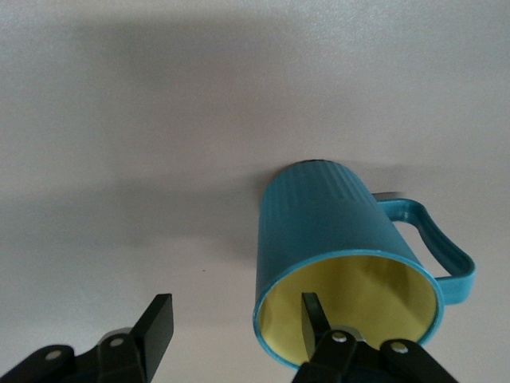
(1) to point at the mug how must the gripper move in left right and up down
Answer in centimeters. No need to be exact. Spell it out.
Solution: four centimetres right and four centimetres up
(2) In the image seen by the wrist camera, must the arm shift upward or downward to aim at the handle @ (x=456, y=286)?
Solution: up
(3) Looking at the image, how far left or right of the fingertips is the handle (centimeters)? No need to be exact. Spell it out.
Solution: ten centimetres right
